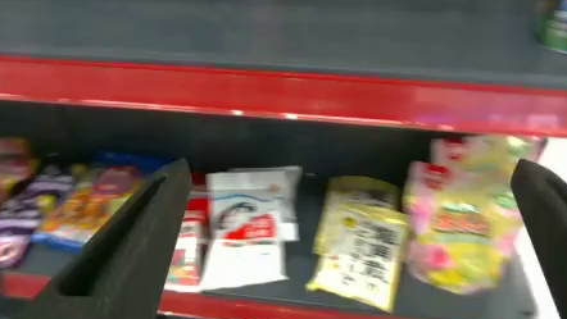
Question: In the actual world, the spot at pixel x=218, y=76 is how far from the spot at pixel x=194, y=95? I need it in centimeters. Roughly is fine. Format: JSON
Answer: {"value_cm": 3}

Question: Which is farther out, the spot at pixel x=382, y=32 or the spot at pixel x=357, y=256? Format: JSON
Answer: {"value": "spot at pixel x=357, y=256"}

Question: Distance from camera: which is greater, the spot at pixel x=3, y=1 or the spot at pixel x=218, y=76? Format: JSON
Answer: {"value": "spot at pixel x=3, y=1"}

Question: Estimate depth: the spot at pixel x=398, y=59. I need it in centimeters. Roughly is fine. Format: JSON
Answer: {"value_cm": 37}

Question: Which is at less depth: the spot at pixel x=194, y=95 or the spot at pixel x=408, y=133? Format: JSON
Answer: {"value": "spot at pixel x=194, y=95"}

Question: What distance separates the spot at pixel x=408, y=133 from the spot at pixel x=357, y=256? I need it in centimeters. Roughly is fine. Format: JSON
Answer: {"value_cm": 24}

